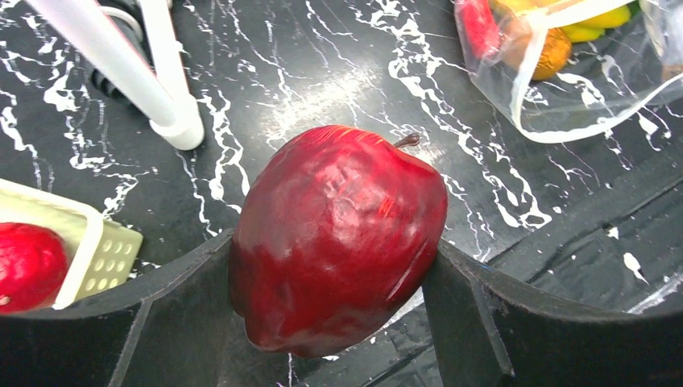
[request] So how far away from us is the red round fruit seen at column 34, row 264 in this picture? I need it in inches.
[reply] 9.9 inches
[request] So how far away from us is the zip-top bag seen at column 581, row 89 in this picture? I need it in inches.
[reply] 14.0 inches
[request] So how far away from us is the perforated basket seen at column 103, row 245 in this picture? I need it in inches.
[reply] 10.0 inches
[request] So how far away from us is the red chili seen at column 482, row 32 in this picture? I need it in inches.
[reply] 13.0 inches
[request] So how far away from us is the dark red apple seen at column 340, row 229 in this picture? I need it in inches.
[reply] 4.0 inches
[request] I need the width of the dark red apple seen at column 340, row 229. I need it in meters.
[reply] 0.070 meters
